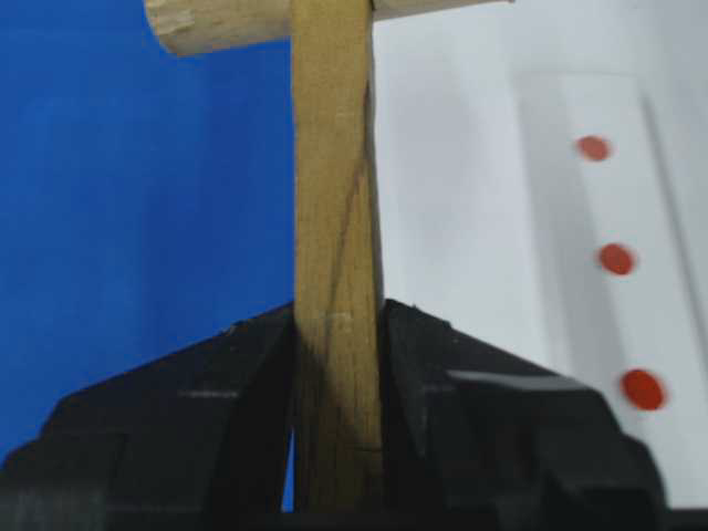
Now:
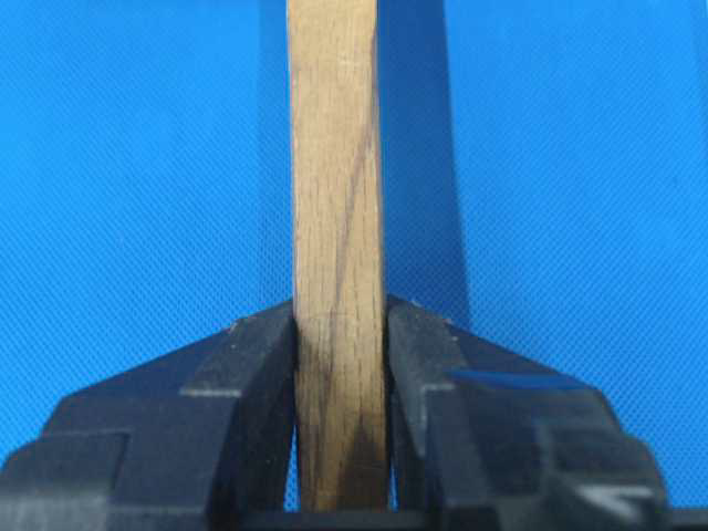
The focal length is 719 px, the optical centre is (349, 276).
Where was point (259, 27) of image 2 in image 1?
[145, 262]
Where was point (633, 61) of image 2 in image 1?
hidden
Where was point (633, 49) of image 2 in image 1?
hidden
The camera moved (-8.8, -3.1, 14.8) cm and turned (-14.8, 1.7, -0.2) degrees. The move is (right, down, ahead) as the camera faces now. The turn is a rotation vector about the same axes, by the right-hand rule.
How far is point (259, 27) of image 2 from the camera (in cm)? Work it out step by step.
Match in image 1: (145, 262)
Lens distortion: small
With the camera's turn undone = (145, 262) rotated by (14.8, -1.7, 0.2) degrees = (113, 69)
Parallax in x = 113 - 259 = -146 px
Pixels from centre = 113 - 349 = -236 px
Depth = (focal length * move right - pixels from centre * move ahead) / parallax = (719 * (-8.8) - (-236) * 14.8) / (-146) = (-6327.2 - (-3492.8)) / (-146) = -2834.4 / (-146) = 19.4 cm
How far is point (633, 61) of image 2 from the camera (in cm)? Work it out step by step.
Match in image 1: hidden, so can't triangulate
Depth: about 19.0 cm
